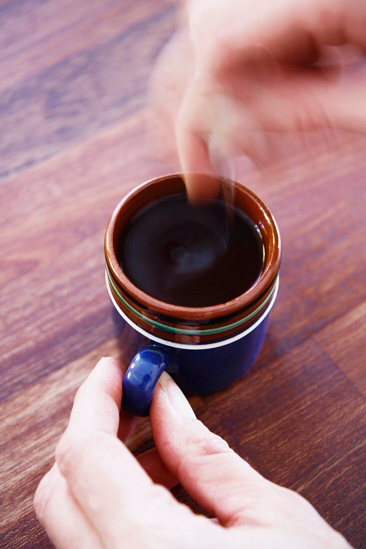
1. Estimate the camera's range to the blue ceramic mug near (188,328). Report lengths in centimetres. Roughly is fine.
32 centimetres
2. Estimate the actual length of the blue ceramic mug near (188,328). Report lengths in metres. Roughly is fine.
0.11 metres
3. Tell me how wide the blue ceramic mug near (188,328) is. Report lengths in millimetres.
70 millimetres
